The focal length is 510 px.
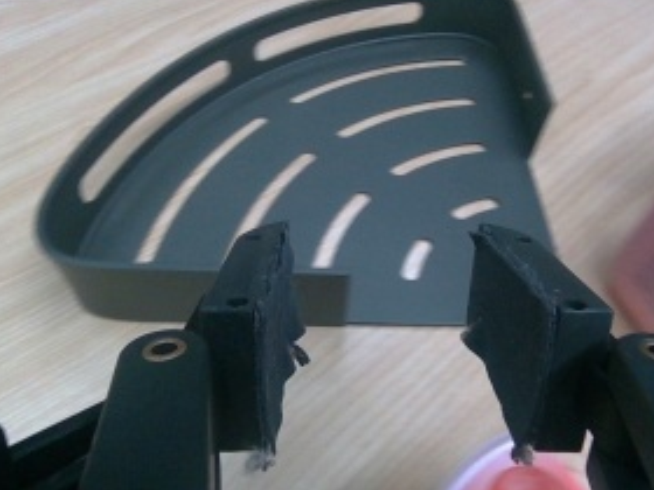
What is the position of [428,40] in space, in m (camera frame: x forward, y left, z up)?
(0.340, -0.068, 0.137)

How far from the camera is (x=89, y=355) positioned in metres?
0.21

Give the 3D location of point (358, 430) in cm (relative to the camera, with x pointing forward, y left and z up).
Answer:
(19.2, -1.2, -7.1)

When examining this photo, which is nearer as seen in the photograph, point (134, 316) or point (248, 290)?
point (248, 290)

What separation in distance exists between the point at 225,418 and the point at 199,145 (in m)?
0.22

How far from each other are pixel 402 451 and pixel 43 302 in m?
0.17

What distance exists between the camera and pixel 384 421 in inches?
7.63

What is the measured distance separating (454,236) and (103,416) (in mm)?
206

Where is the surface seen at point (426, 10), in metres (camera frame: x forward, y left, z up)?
(0.328, -0.064, 0.152)

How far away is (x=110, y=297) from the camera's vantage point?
0.20 meters

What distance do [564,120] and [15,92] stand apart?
330 mm

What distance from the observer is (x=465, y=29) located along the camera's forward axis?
1.109 ft

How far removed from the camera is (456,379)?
0.20 meters

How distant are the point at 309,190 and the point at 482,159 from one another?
97mm

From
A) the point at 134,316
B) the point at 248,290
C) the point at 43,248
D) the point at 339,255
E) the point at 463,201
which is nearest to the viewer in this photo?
the point at 248,290

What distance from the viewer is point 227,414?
0.08 m

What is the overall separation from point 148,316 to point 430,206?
14.3cm

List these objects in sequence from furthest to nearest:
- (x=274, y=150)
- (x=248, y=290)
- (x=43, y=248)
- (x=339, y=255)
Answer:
(x=274, y=150), (x=339, y=255), (x=43, y=248), (x=248, y=290)

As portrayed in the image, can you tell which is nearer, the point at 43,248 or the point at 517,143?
the point at 43,248

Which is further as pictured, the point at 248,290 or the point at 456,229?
the point at 456,229

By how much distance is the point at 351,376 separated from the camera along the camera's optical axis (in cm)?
20.4

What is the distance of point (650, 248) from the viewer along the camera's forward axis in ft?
0.67

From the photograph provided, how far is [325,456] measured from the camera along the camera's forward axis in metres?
0.19
